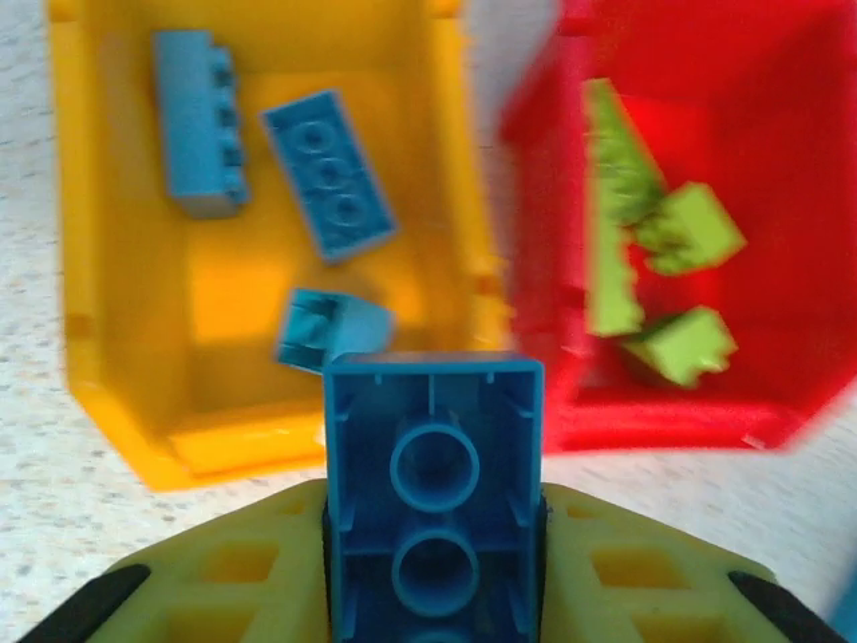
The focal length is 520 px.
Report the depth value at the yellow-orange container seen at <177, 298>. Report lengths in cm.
approx. 20.0 centimetres
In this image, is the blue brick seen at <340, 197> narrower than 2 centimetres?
nope
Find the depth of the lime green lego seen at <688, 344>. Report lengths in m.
approx. 0.213 metres
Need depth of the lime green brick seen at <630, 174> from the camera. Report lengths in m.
approx. 0.234 metres
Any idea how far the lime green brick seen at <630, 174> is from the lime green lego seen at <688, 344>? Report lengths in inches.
approx. 3.2 inches
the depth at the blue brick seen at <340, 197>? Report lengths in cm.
approx. 20.5 centimetres
